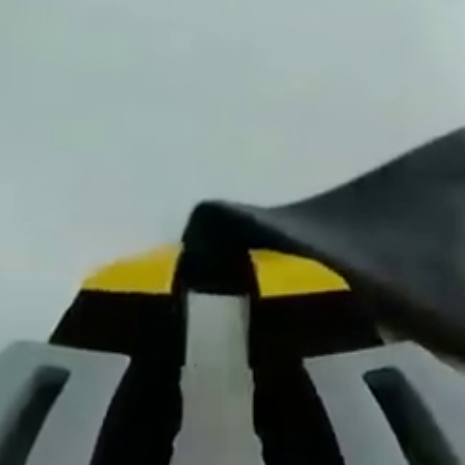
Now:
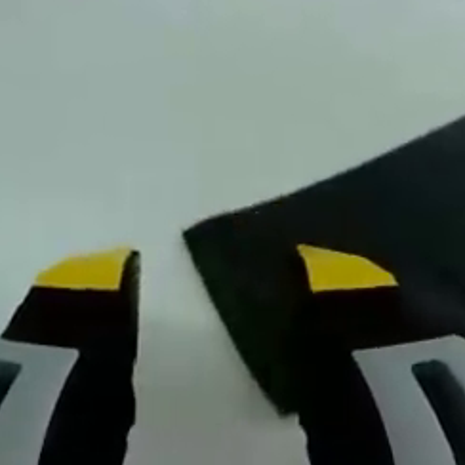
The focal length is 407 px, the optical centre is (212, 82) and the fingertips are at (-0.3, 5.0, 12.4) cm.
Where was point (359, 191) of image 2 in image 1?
[369, 202]
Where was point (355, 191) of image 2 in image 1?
[365, 202]
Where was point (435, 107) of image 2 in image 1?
[424, 122]
